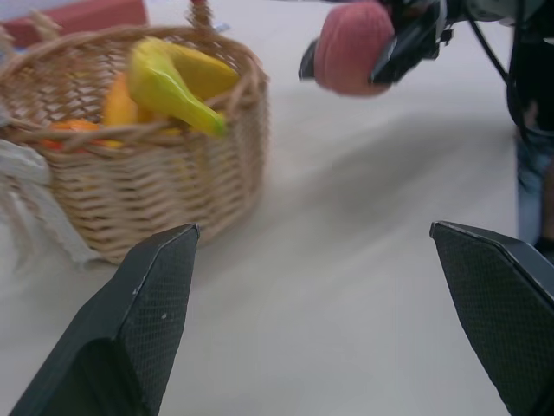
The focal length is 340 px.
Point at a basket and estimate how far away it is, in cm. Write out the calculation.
Location: (152, 185)
Opposite edges: (47, 163), (266, 103)
Apparent span = sqrt((266 - 47)^2 + (163 - 103)^2) = 227 px
True span ≈ 13.3 cm
Distance from the camera = focal length * true span / apparent span = 340 * 13.3 / 227 = 19.9 cm
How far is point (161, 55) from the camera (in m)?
0.195
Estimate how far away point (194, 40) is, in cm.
29.2
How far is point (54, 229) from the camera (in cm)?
20.1
